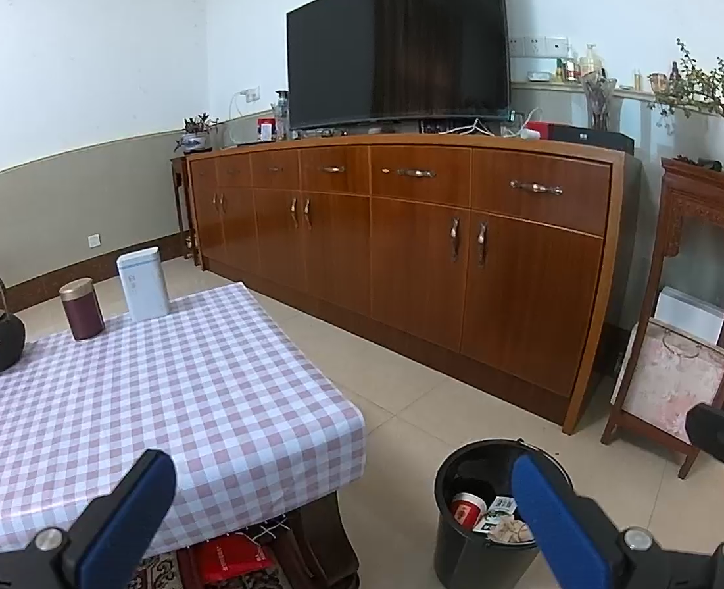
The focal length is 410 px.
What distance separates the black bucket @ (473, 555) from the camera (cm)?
Roughly 49.5 cm from the viewpoint.

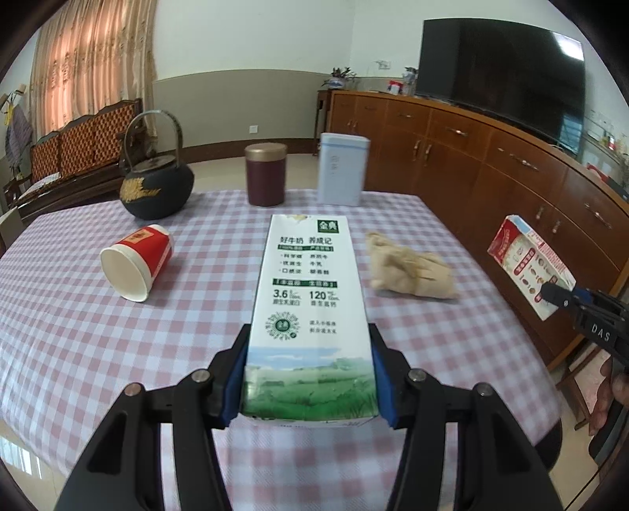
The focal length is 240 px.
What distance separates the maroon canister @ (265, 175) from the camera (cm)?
Roughly 36.8 cm from the viewpoint.

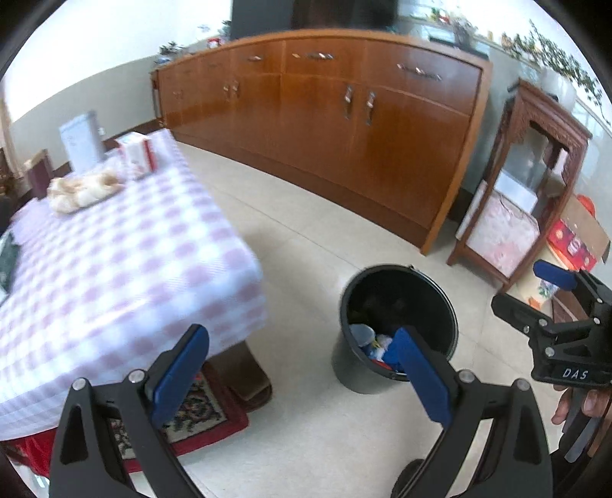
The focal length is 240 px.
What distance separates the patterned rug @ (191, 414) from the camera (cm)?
Roughly 35.2 cm from the viewpoint.

